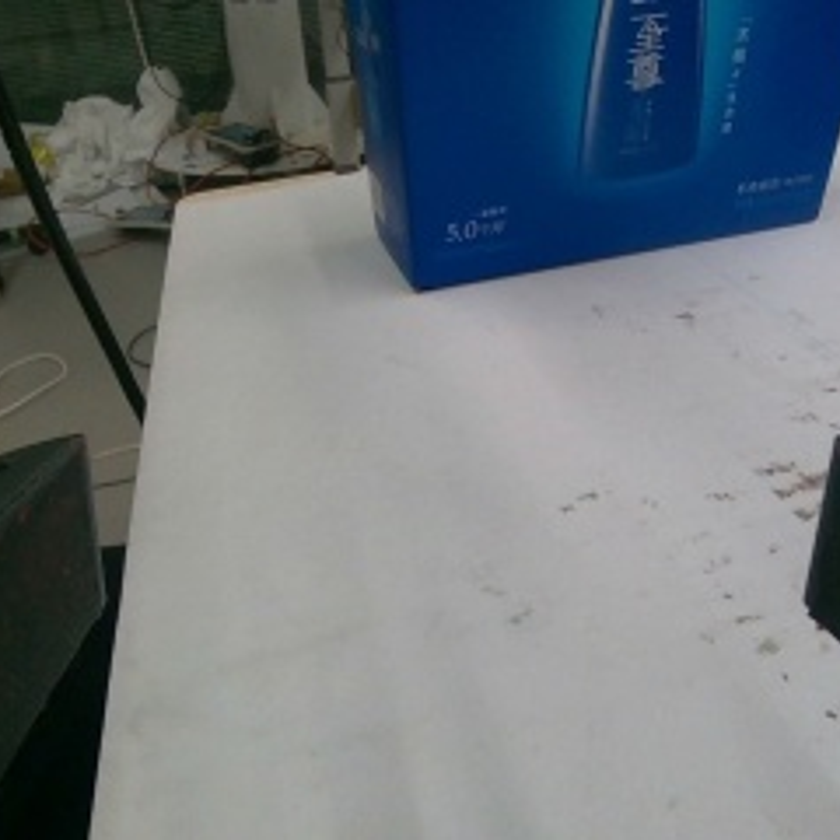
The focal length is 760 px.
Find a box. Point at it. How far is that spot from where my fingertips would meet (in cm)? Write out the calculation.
Where the fingertips would meet: at (440, 463), depth ≈ 11.2 cm
Box: at (596, 131), depth ≈ 38.4 cm
Forward = object depth - fingertip depth = 38.4 - 11.2 = 27.2 cm
Right of the fingertips ≈ 10.1 cm
Down from the fingertips ≈ -15.2 cm
Total distance = sqrt(forward^2 + right^2 + down^2) = sqrt(27.2^2 + 10.1^2 + (-15.2)^2) = 32.8 cm
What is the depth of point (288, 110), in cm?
286.3
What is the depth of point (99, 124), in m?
2.88
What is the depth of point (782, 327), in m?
0.35
